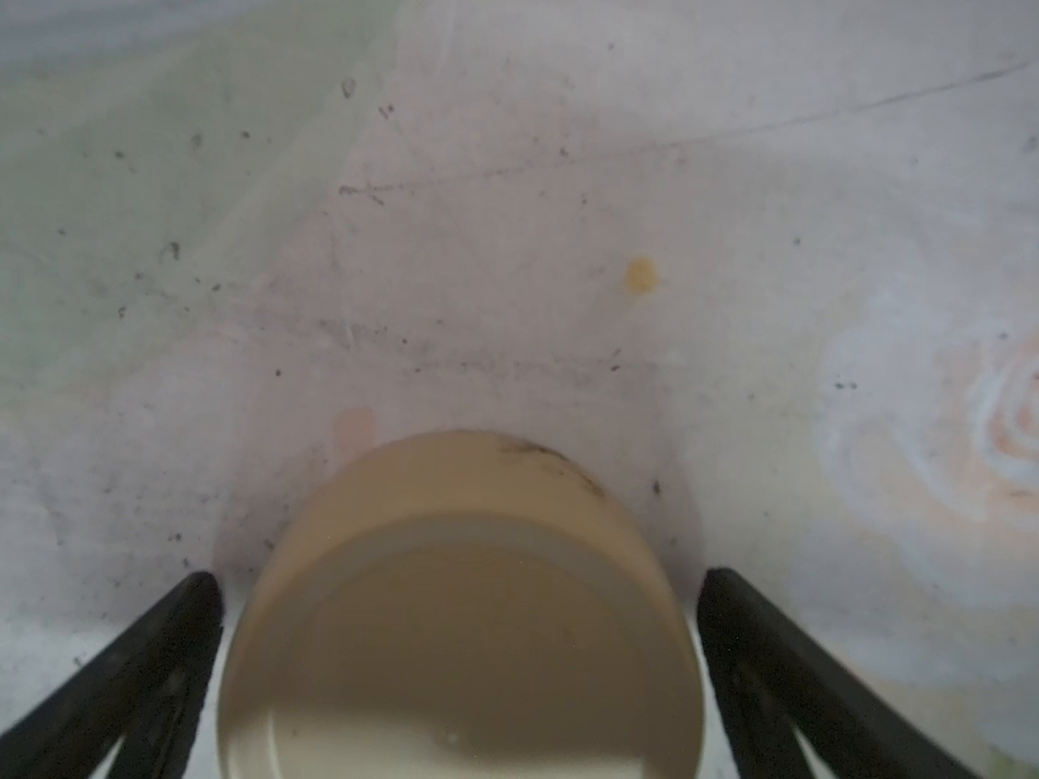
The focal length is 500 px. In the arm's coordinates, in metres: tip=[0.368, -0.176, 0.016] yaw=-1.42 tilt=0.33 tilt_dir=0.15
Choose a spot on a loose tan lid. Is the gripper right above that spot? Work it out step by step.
Loose tan lid: at (465, 622)
Spot straight below the gripper: (467, 603)
Error right in the picture: about 0.000 m
Error up in the picture: about 0.010 m, after correcting for the viewing angle (in raw pixels, the point is below the landing spot)
Picture right, in the arm's axes = (cos(yaw), sin(yaw)) = (cos(-1.42), sin(-1.42)) = (0.150, -0.989)
Picture up, in the arm's axes = (-sin(yaw), cos(yaw)) = (0.989, 0.150)
Move = error right * picture right + error up * picture up = 0.000 * (0.150, -0.989) + 0.010 * (0.989, 0.150) = (0.010, 0.002) m
Goal = tip + move = (0.368, -0.176) + (0.010, 0.002) = (0.378, -0.174) m
Length of the move = sqrt(0.010^2 + 0.002^2) = 0.010 m
Lined up (within 0.02 m)? 0.010 < 0.02, so yes
